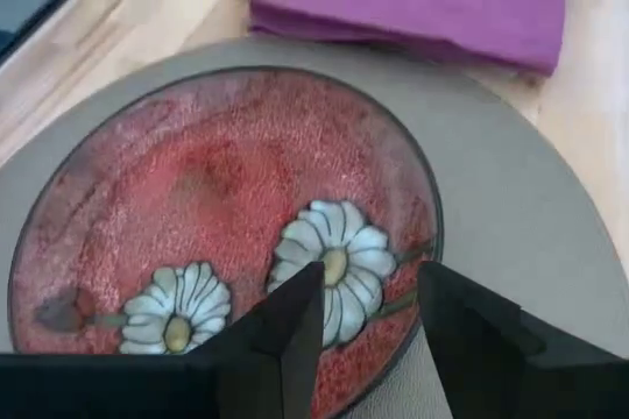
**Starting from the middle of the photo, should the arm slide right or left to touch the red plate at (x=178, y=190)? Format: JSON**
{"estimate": "left"}

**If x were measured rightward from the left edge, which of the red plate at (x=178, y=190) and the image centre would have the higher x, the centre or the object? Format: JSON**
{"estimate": "the centre"}

